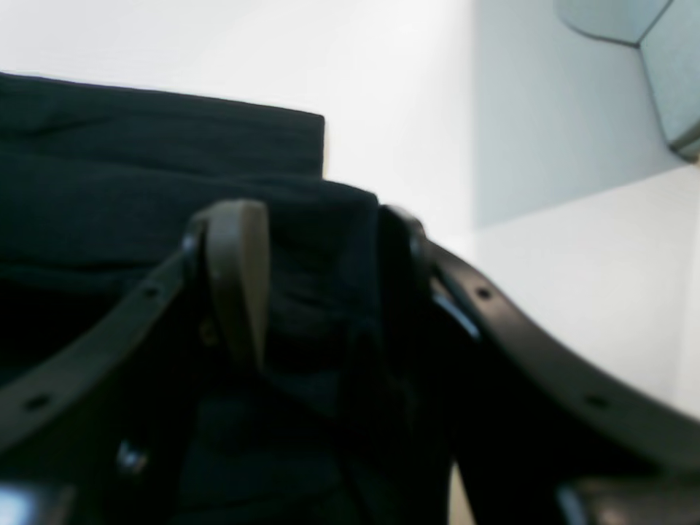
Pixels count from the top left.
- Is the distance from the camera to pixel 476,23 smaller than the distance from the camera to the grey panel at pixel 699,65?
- No.
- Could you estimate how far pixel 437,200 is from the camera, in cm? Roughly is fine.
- 23 cm.
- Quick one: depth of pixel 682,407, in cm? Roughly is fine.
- 20 cm.
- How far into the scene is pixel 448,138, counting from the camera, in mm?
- 253 mm.
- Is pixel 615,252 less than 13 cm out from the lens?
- No.
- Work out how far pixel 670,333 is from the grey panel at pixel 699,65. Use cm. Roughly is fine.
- 16 cm.
